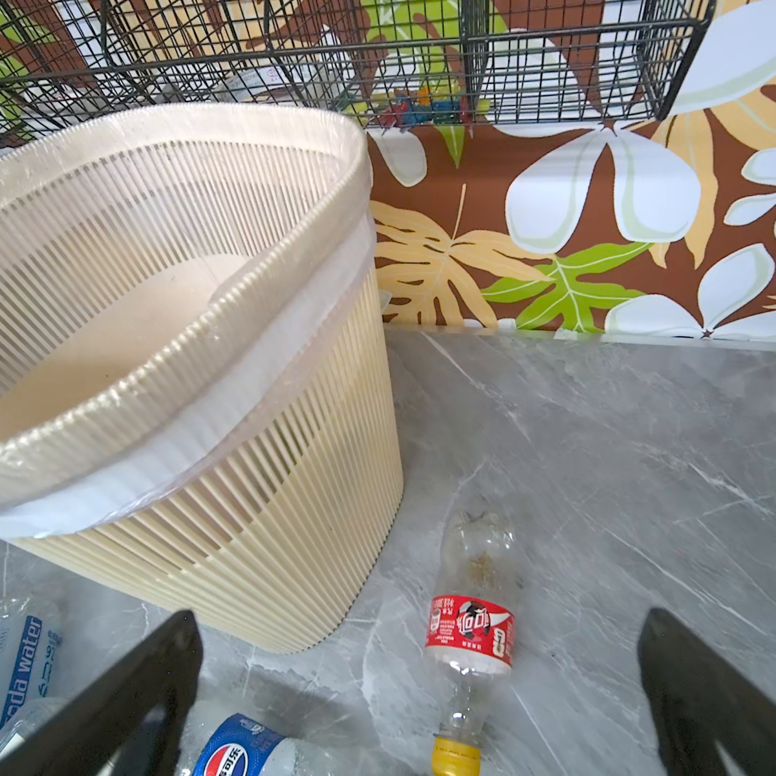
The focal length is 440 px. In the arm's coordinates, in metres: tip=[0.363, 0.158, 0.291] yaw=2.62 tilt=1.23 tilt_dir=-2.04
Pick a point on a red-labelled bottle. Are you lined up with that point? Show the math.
Red-labelled bottle: at (469, 634)
Spot straight below the gripper: (465, 758)
Gap right in the picture ≈ 0.009 m
Gap up in the picture ≈ 0.059 m
Picture right, in the arm's axes = (cos(yaw), sin(yaw)) = (cos(2.62), sin(2.62)) = (-0.867, 0.498)
Picture up, in the arm's axes = (-sin(yaw), cos(yaw)) = (-0.498, -0.867)
Move = gap right × picture right + gap up × picture up = 0.009 × (-0.867, 0.498) + 0.059 × (-0.498, -0.867) = (-0.037, -0.047) m
New position = tip + move = (0.363, 0.158) + (-0.037, -0.047) = (0.326, 0.111) m
Distance to move = √((-0.037)² + (-0.047)²) = 0.060 m
Lined up (within 0.02 m)? 0.060 ≥ 0.02, so no
